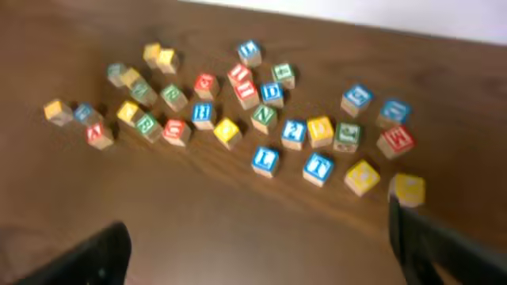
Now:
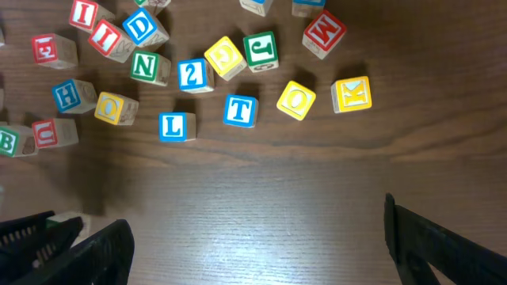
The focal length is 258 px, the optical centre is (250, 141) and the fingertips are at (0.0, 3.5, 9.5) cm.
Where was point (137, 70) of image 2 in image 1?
[257, 116]
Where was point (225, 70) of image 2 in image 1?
[317, 138]
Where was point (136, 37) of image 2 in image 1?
[266, 97]
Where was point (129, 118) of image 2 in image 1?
[233, 143]
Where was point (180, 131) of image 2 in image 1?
[269, 164]
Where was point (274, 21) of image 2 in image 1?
[360, 122]
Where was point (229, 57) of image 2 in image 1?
[324, 130]
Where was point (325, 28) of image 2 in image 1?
[399, 137]
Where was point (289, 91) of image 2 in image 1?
[360, 168]
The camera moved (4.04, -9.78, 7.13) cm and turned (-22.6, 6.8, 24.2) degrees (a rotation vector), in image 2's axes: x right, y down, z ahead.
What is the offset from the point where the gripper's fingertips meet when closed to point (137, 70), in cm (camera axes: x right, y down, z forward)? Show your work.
Match in image 1: (257, 116)
Lens distortion: small
Without the rotation = (257, 116) rotated by (22.6, -6.8, -24.2) degrees = (190, 12)
Parallax in y = 12 - 70 = -58 px
Pixels from centre = 12 - 141 = -129 px
Depth = (focal length · move down - pixels from centre · move ahead) / parallax = (258 · (-9.78) - (-129) · 7.13) / (-58) = (-2523.24 - (-919.77)) / (-58) = -1603.47 / (-58) = 27.6 cm
Right of the camera = (x - centre x) · depth / focal length = (137 - 250) · 27.6 / 258 = -12.1 cm
Down from the camera = (y - centre y) · depth / focal length = (70 - 141) · 27.6 / 258 = -7.6 cm
From the fingertips = (right, down, depth) - fingertips = (-12.1, -7.6, 27.6) - (0.0, 3.5, 9.5) = (-12.1, -11.1, 18.1) cm
Is that point where the fingertips would close? no
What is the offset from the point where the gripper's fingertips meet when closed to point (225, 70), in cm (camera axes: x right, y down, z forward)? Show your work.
Match in image 1: (317, 138)
Lens distortion: small
Without the rotation = (317, 138) rotated by (22.6, -6.8, -24.2) degrees = (261, 10)
Parallax in y = 10 - 70 = -60 px
Pixels from centre = 10 - 141 = -131 px
Depth = (focal length · move down - pixels from centre · move ahead) / parallax = (258 · (-9.78) - (-131) · 7.13) / (-60) = (-2523.24 - (-934.03)) / (-60) = -1589.21 / (-60) = 26.5 cm
Right of the camera = (x - centre x) · depth / focal length = (225 - 250) · 26.5 / 258 = -2.6 cm
Down from the camera = (y - centre y) · depth / focal length = (70 - 141) · 26.5 / 258 = -7.3 cm
From the fingertips = (right, down, depth) - fingertips = (-2.6, -7.3, 26.5) - (0.0, 3.5, 9.5) = (-2.6, -10.8, 17.0) cm
Is that point where the fingertips would close? no
